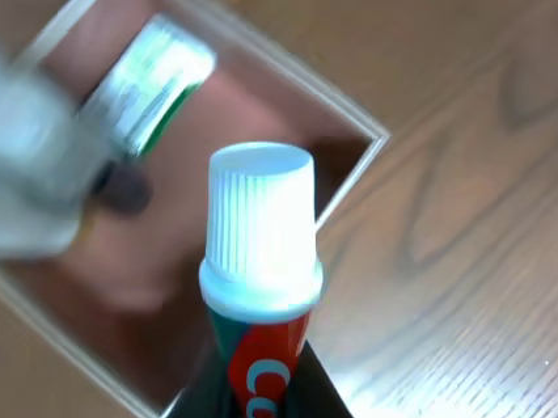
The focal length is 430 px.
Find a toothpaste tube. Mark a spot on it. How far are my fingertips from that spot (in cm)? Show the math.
Where the fingertips would meet: at (245, 355), depth ≈ 9.5 cm
Toothpaste tube: at (262, 267), depth ≈ 6.6 cm
Ahead = object depth - fingertip depth = 6.6 - 9.5 = -2.9 cm
Right of the fingertips ≈ 0.3 cm
Down from the fingertips ≈ -2.4 cm
Total distance = √(ahead² + right² + down²) = √((-2.9)² + 0.3² + (-2.4)²) = 3.8 cm
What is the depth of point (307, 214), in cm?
6.8
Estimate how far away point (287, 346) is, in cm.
6.9
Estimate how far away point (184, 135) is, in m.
0.320
